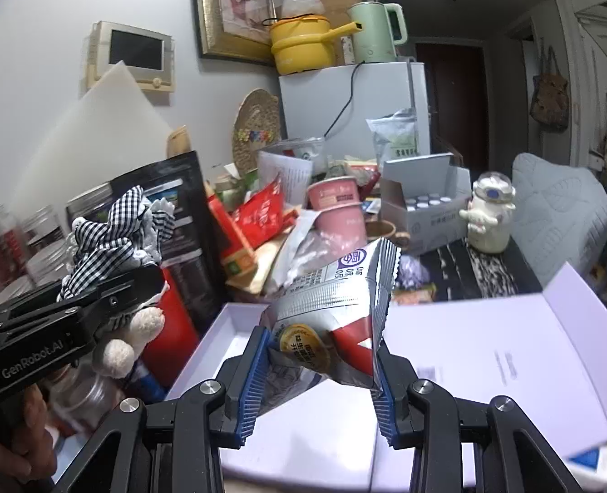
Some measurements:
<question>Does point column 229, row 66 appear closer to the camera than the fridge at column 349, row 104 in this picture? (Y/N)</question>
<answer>Y</answer>
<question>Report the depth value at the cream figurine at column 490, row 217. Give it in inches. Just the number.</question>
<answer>17.6</answer>
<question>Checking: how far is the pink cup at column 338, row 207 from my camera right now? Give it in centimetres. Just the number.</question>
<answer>41.8</answer>
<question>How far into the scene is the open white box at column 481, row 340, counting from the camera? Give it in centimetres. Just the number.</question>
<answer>23.6</answer>
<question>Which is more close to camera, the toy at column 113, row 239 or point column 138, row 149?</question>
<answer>toy at column 113, row 239</answer>
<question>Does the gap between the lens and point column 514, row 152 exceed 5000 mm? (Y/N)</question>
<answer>N</answer>
